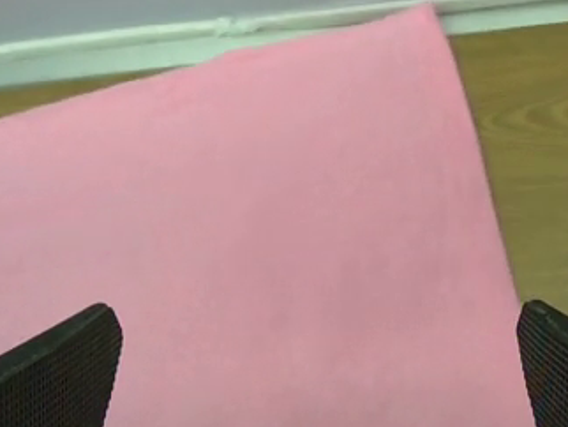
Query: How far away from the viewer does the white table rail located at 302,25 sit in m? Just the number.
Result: 0.464
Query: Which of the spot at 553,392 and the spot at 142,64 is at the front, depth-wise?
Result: spot at 553,392
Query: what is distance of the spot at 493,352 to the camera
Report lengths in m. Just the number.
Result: 0.361
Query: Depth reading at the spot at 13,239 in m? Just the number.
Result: 0.475
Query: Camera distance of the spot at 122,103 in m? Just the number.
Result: 0.482
